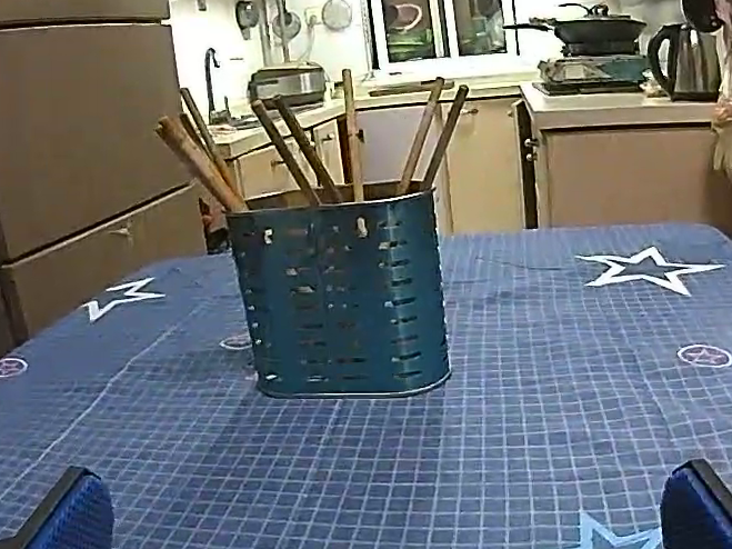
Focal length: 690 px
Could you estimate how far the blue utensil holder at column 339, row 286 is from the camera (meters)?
approximately 0.466 meters
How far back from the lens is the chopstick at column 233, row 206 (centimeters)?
approximately 47.6 centimeters
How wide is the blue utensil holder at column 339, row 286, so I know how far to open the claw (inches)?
approximately 5.5 inches
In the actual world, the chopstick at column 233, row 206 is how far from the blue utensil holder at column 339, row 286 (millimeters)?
approximately 95 millimeters
